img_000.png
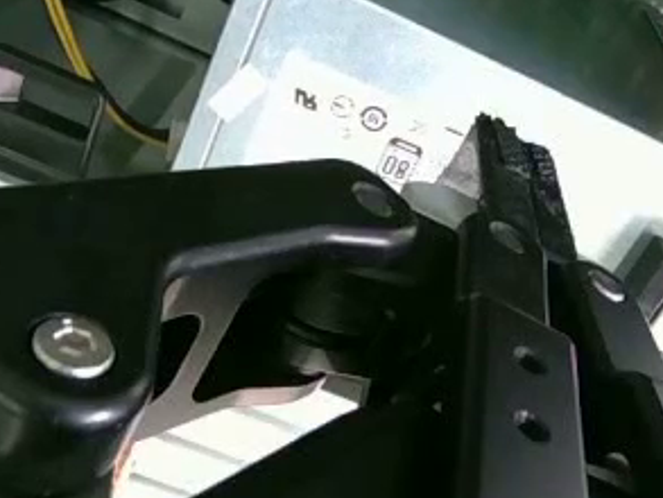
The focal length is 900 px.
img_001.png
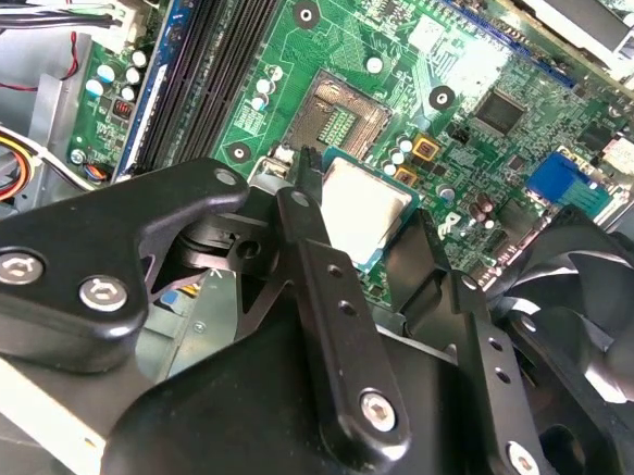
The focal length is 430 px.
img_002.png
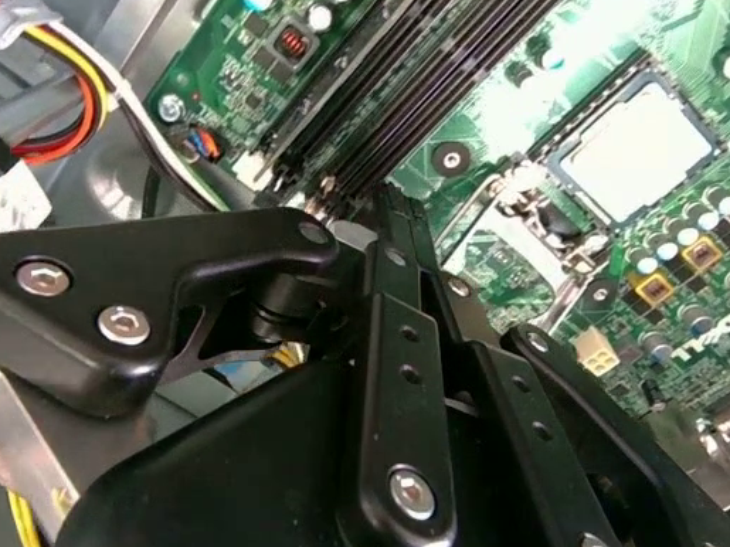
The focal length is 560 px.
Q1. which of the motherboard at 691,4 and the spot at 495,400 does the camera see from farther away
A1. The motherboard at 691,4.

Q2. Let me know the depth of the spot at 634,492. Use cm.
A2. 9.9 centimetres.

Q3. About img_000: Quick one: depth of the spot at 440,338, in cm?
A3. 10.7 centimetres.

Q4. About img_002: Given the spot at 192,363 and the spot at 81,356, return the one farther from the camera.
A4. The spot at 192,363.

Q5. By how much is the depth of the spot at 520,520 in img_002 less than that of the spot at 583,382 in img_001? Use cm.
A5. 3.0 centimetres.

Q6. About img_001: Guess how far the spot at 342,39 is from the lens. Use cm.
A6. 19.5 centimetres.

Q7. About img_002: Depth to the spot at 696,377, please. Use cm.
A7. 22.2 centimetres.

